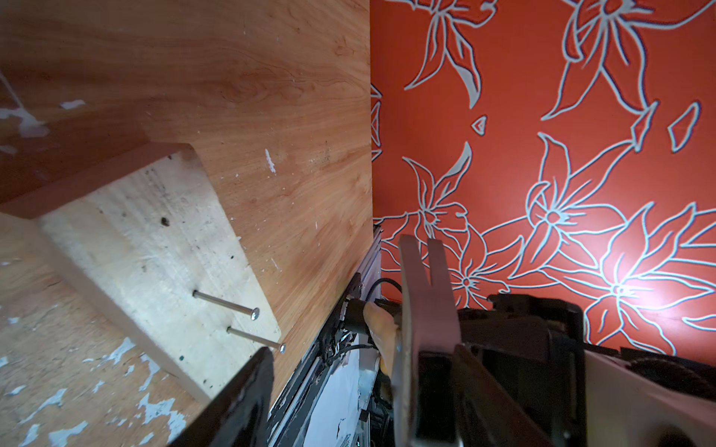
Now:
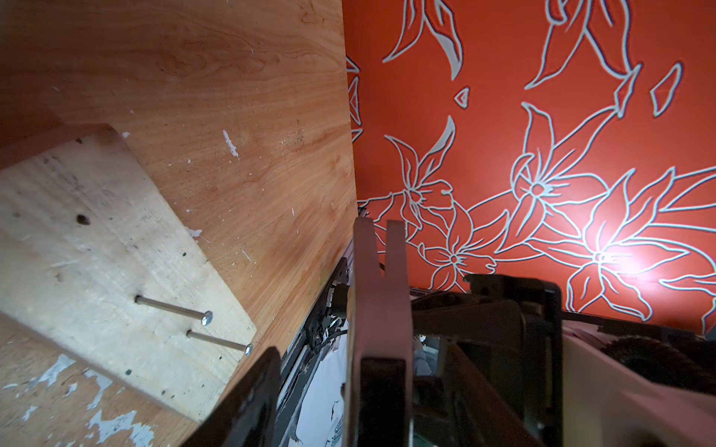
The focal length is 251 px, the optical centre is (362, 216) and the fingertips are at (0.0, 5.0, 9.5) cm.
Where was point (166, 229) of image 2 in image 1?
[221, 234]
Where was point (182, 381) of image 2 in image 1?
[219, 374]
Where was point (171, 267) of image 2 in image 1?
[221, 268]
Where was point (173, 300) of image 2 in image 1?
[221, 297]
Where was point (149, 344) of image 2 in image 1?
[199, 335]
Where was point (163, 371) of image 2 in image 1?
[206, 361]
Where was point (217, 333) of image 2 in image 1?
[251, 332]
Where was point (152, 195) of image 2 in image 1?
[214, 204]
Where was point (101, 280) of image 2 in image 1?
[171, 273]
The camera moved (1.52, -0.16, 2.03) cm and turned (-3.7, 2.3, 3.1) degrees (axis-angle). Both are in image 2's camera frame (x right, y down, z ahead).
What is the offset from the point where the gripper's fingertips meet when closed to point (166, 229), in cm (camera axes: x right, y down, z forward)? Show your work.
Same point in image 1: (221, 234)
Lens distortion: small
Corrected for the turn = (221, 234) rotated by (3.7, -2.3, -3.1) degrees = (209, 226)
Parallax in x = 209 − 166 = 43 px
Pixels from centre = 209 − 362 = -153 px
Depth = (focal length × move right − pixels from centre × move ahead) / parallax = (251 × 1.52 − (-153) × 2.03) / 43 = (381.52 − (-310.59)) / 43 = 692.11 / 43 = 16.1 cm
Right of the camera = (x − centre x) × depth / focal length = (166 − 362) × 16.1 / 251 = -12.6 cm
Down from the camera = (y − centre y) × depth / focal length = (229 − 216) × 16.1 / 251 = 0.8 cm
Offset = (right, down, depth) − fingertips = (-12.6, 0.8, 16.1) − (0.0, 5.0, 9.5) = (-12.6, -4.2, 6.6) cm
Between the fingers? no
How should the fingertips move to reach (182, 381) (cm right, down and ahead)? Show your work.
Same point in image 1: (219, 374)
Lens distortion: small
Corrected for the turn = (219, 374) rotated by (3.7, -2.3, -3.1) degrees = (220, 363)
Parallax in x = 220 − 182 = 38 px
Pixels from centre = 220 − 362 = -142 px
Depth = (focal length × move right − pixels from centre × move ahead) / parallax = (251 × 1.52 − (-142) × 2.03) / 38 = (381.52 − (-288.26)) / 38 = 669.78 / 38 = 17.6 cm
Right of the camera ≈ -12.7 cm
Down from the camera ≈ 10.9 cm
Offset = (right, down, depth) − fingertips = (-12.7, 10.9, 17.6) − (0.0, 5.0, 9.5) = (-12.7, 5.9, 8.1) cm
Between the fingers? no
